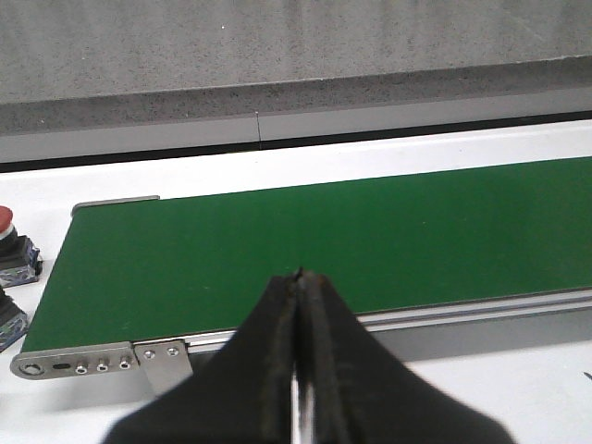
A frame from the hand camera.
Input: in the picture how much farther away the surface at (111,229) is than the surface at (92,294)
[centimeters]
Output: 5.2 centimeters
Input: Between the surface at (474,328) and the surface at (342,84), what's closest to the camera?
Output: the surface at (474,328)
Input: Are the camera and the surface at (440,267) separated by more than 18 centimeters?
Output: yes
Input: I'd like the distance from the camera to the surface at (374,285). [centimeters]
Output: 33.7 centimeters
